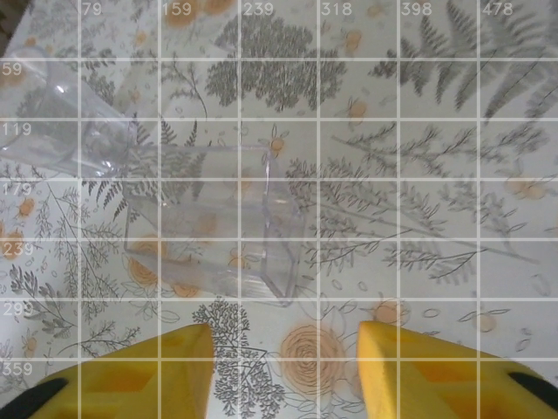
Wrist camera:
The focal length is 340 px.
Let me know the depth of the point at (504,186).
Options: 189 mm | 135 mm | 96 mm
189 mm
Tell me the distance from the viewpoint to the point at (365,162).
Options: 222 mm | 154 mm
222 mm
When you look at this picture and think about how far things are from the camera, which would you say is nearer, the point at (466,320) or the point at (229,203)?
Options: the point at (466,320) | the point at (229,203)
the point at (466,320)
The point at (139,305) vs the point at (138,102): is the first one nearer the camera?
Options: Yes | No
Yes
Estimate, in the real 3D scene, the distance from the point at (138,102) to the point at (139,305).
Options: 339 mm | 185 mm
185 mm
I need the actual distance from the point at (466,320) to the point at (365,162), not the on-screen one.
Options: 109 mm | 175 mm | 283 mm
109 mm
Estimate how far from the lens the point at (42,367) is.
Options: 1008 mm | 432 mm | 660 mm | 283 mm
283 mm
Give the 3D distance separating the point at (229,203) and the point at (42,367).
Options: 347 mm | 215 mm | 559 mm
215 mm
